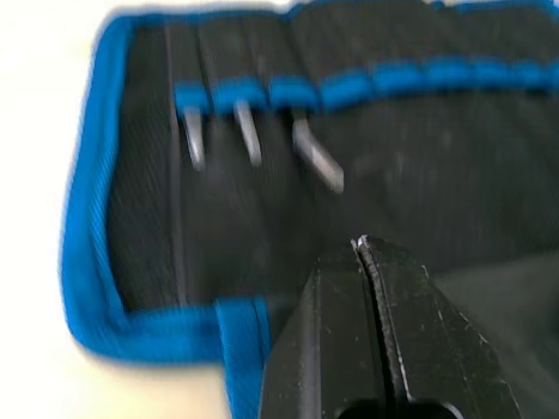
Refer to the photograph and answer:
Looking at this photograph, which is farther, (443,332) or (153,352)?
(153,352)

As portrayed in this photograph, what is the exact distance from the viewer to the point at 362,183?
0.459ft

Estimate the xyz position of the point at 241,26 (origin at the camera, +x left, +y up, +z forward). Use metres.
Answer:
(0.016, 0.078, 0.202)

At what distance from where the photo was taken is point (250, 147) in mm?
144

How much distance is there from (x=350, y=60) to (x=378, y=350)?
14.5 centimetres

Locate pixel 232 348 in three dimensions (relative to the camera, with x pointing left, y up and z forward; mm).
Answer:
(9, -29, 98)

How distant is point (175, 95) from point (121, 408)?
0.104 metres

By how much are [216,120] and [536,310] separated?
108 mm

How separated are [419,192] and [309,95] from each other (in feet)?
0.179

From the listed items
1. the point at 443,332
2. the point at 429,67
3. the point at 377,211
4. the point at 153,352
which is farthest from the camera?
the point at 429,67

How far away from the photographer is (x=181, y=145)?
0.475 ft

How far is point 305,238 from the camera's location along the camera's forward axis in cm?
12.1

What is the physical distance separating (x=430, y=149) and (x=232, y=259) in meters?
0.079

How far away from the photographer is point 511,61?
18.9cm

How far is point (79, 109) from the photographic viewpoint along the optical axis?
0.165 meters

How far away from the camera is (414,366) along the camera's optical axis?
5.9cm

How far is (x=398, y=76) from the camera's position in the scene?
0.176 metres

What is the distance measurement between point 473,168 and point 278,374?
0.109 metres

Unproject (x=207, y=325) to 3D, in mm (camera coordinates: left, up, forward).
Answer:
(15, -25, 102)

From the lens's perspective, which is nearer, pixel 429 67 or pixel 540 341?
pixel 540 341

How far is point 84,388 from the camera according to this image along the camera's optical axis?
0.094m

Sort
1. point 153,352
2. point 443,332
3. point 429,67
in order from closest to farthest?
point 443,332 → point 153,352 → point 429,67
